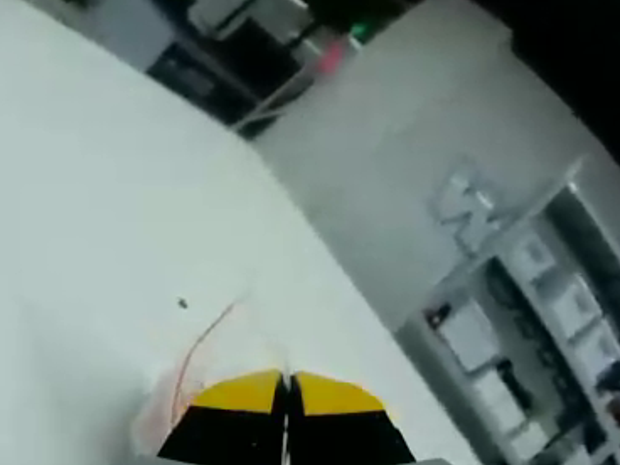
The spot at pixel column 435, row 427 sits 23.3 inches from the camera.
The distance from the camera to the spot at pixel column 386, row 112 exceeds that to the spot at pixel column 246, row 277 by 80.6 inches.
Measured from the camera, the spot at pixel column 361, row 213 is 101.5 inches away.
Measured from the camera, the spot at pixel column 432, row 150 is 97.5 inches away.
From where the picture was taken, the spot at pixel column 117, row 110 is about 15.3 inches away.
